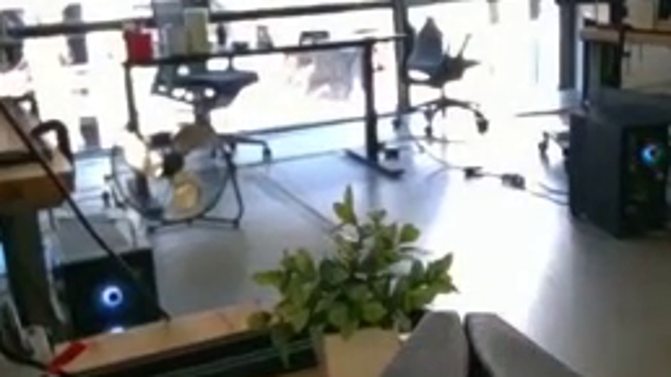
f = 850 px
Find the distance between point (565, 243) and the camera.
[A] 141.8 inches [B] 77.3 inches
A
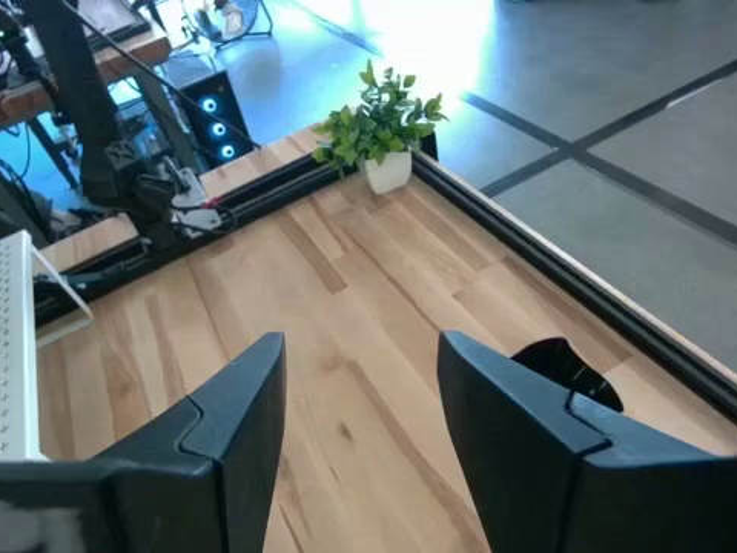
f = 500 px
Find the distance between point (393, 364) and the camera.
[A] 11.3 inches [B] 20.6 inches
B
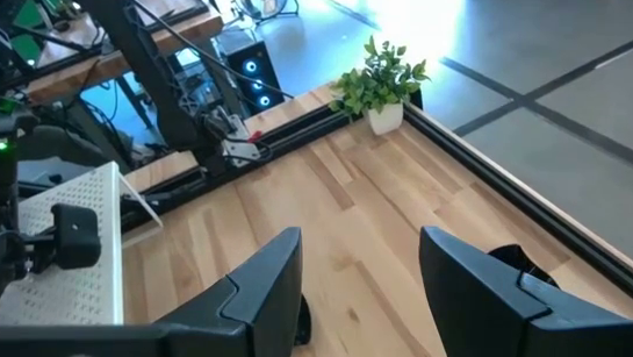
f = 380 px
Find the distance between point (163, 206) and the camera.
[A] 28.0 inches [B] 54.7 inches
A
